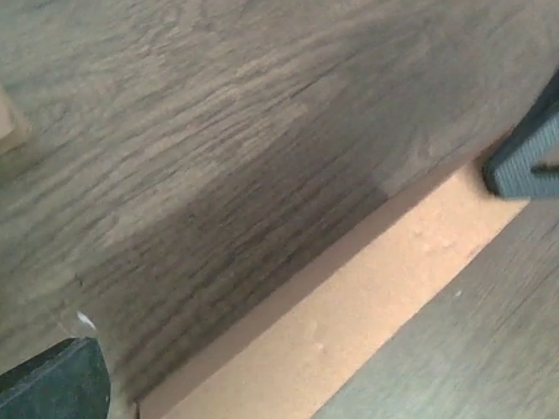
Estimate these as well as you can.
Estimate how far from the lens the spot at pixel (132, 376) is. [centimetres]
28.6
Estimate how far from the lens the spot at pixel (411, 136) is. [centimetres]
37.0
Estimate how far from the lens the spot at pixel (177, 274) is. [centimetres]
30.7
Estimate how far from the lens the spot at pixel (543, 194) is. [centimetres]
19.9
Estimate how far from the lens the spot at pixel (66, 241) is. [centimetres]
30.0
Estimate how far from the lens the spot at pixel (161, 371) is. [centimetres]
29.0
